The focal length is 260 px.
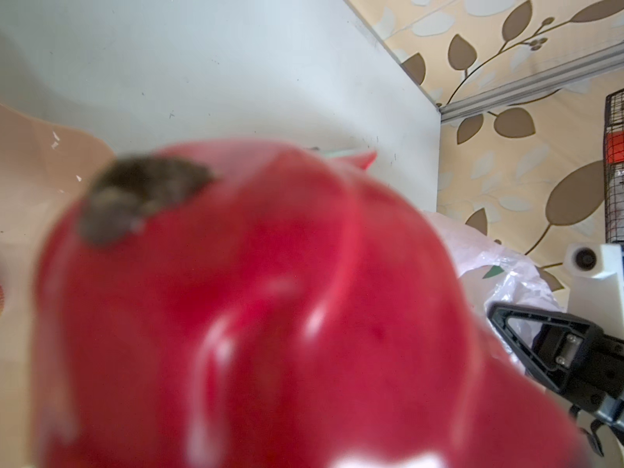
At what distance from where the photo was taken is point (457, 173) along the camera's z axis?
2.472ft

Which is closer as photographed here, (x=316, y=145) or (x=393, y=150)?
(x=316, y=145)

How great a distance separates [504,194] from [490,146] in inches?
5.16

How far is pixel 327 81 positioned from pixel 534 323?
400 millimetres

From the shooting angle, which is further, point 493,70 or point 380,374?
point 493,70

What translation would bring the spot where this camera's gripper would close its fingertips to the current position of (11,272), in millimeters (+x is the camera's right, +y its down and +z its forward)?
(-221, -23, 91)

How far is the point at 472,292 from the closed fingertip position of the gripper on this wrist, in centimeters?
20.8

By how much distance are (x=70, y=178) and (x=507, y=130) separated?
0.866 meters

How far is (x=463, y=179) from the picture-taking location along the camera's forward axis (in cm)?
74.1

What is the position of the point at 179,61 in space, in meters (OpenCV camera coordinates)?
(-0.141, -0.171, 0.270)

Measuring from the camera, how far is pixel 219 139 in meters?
0.300

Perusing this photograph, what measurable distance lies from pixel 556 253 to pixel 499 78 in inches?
15.94

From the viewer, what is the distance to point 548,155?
2.019 ft

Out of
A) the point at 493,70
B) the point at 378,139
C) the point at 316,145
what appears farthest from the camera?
the point at 493,70

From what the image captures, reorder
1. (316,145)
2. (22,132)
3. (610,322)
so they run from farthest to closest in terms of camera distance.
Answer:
(316,145)
(610,322)
(22,132)

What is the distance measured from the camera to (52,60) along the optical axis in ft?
0.668

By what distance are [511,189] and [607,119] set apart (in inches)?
7.65

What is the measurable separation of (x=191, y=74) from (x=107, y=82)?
0.081m

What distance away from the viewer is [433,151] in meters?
0.703

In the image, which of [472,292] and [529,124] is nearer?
[472,292]

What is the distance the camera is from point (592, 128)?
56.8 cm

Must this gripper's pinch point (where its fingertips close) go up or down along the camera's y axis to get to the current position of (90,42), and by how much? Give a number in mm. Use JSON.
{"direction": "up", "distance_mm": 206}

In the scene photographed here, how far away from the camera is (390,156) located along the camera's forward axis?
0.555 metres

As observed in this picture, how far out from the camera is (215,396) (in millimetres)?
130

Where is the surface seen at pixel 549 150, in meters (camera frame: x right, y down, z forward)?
(0.543, -0.180, 0.615)

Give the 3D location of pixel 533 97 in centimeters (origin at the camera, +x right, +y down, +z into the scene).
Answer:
(53.5, -30.9, 64.7)

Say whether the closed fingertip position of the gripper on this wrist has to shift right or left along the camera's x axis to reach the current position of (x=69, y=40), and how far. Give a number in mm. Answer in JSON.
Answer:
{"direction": "left", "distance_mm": 201}
